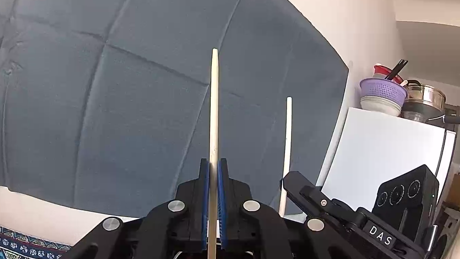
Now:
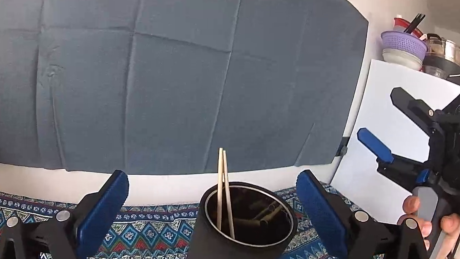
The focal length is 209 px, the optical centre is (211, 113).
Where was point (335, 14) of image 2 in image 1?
[319, 58]
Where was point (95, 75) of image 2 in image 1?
[54, 83]
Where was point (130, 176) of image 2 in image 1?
[79, 211]
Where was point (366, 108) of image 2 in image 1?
[340, 159]
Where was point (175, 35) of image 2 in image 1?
[151, 54]
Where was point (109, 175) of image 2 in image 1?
[55, 205]
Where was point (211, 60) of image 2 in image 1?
[187, 90]
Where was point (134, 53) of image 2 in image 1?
[102, 66]
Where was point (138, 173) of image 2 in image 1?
[89, 209]
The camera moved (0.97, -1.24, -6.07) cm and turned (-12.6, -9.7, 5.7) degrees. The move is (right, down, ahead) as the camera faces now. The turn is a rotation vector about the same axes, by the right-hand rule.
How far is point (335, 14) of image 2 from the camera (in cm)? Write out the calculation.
In image 1: (319, 58)
Lens distortion: too large to triangulate
Depth ≈ 52.7 cm
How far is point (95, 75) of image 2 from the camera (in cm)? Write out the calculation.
In image 1: (54, 83)
Lens distortion: too large to triangulate
Depth ≈ 34.7 cm
